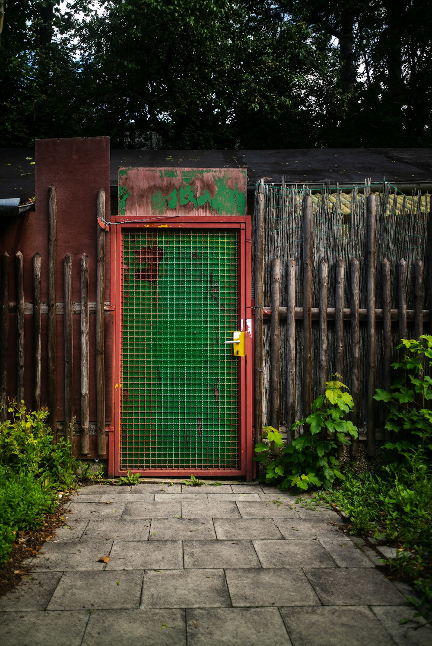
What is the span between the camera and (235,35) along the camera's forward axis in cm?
1689

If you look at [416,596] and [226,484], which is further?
[226,484]

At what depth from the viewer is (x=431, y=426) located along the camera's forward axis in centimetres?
499

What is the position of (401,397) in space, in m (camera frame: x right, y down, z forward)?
(1.81, 0.73, 5.07)

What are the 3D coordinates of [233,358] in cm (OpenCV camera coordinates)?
(18, 37, 535)

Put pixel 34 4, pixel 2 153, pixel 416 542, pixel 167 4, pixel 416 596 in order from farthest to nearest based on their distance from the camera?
pixel 34 4 → pixel 167 4 → pixel 2 153 → pixel 416 542 → pixel 416 596

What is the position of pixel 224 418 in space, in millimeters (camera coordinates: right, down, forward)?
(87, 980, 5320)

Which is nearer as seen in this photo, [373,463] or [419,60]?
[373,463]

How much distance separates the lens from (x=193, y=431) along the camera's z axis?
530 centimetres

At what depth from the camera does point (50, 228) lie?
523 centimetres

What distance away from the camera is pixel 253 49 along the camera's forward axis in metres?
17.0

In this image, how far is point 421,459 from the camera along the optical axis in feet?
16.4

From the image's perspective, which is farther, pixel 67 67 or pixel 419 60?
pixel 419 60

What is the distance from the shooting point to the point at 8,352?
17.2 feet

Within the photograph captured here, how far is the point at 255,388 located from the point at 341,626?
276 centimetres

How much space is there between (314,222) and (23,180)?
15.1ft

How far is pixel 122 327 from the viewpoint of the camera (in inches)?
211

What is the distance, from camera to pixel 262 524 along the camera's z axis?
4.16 metres

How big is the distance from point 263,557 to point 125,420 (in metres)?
2.25

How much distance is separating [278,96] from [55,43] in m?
7.58

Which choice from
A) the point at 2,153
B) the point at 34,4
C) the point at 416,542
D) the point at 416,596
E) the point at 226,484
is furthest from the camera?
the point at 34,4

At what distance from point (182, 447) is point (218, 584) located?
220 cm

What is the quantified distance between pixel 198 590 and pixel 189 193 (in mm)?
3726
